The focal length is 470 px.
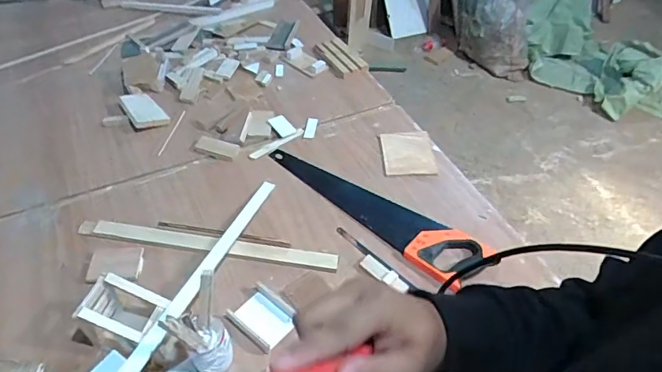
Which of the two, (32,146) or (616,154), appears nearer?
(32,146)

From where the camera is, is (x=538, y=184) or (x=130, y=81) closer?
(x=130, y=81)

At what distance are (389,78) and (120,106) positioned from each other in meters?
1.64

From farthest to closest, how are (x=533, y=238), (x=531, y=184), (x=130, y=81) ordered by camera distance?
(x=531, y=184) > (x=533, y=238) > (x=130, y=81)

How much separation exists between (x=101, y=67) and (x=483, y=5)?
1.93 metres

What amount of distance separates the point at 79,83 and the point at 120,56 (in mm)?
150

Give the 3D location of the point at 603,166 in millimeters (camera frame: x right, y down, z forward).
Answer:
(1260, -89, 2154)

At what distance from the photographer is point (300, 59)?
4.295ft

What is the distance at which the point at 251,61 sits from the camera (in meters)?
1.31

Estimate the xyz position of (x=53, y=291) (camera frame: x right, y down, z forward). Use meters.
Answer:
(-0.493, 0.187, 0.829)

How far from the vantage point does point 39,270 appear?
33.94 inches

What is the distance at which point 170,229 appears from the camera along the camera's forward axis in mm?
901

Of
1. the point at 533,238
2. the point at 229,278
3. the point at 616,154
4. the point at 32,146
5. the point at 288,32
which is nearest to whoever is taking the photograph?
the point at 229,278

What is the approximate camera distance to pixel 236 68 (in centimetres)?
127.0

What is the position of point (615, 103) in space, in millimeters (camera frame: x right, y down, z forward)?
(1409, -408, 2307)

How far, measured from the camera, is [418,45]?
2758 millimetres

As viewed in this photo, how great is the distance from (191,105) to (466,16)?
1876 millimetres

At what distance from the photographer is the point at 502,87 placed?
2.46m

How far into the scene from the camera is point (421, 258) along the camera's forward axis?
2.838 feet

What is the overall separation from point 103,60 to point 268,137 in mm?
592

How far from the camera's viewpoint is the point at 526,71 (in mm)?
2559

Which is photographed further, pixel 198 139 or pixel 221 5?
pixel 221 5

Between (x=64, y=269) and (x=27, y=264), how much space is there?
3.26 inches
